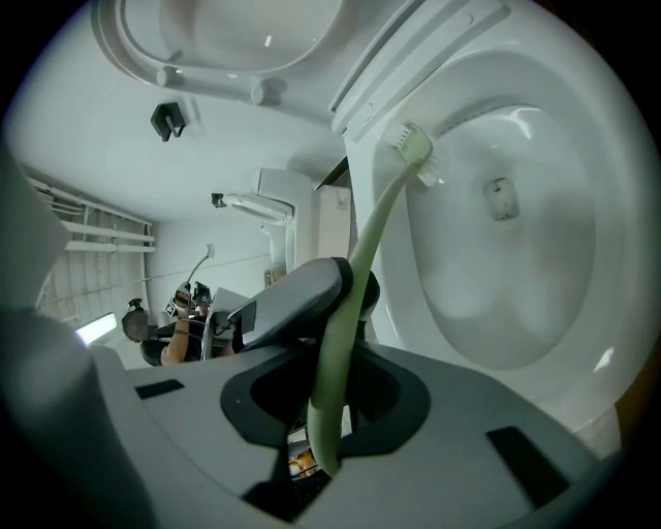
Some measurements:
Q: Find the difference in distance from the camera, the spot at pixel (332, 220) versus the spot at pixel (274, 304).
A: approx. 1.01 m
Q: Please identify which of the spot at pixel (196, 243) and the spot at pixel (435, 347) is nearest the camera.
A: the spot at pixel (435, 347)
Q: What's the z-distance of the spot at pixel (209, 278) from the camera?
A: approx. 2.56 m
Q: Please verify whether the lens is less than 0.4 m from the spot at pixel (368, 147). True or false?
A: true
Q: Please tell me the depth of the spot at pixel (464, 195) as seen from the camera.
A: approx. 0.27 m
